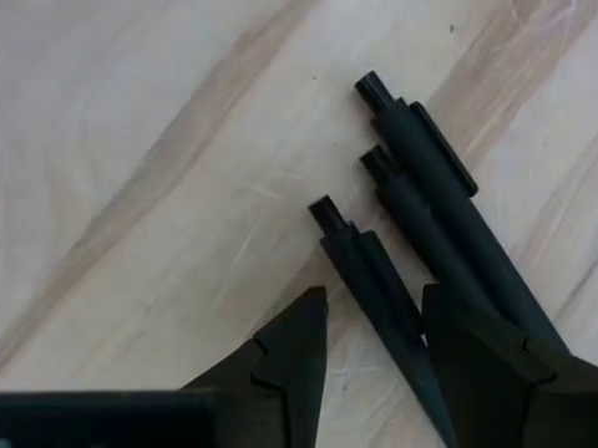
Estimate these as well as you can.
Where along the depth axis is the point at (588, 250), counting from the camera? 94 millimeters
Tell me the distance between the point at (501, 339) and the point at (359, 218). 39 millimeters
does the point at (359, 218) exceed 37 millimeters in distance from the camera yes
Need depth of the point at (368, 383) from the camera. 96 millimeters
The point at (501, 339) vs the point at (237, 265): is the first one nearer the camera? yes
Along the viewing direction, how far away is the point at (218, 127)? 88 millimeters
